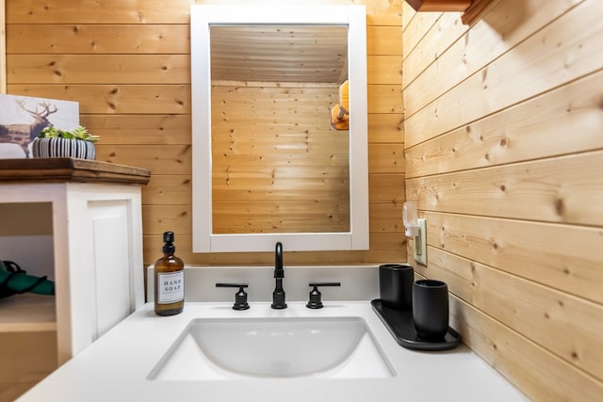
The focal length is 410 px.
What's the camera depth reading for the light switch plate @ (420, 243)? 1077 millimetres
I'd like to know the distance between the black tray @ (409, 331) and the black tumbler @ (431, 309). 92 millimetres
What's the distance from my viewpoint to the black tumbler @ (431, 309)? 845 millimetres
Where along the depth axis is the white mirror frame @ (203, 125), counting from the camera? 1166 millimetres
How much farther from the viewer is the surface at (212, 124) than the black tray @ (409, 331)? 270 millimetres
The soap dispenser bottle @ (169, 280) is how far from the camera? 1041 millimetres
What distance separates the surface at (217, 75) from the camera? 1178 millimetres
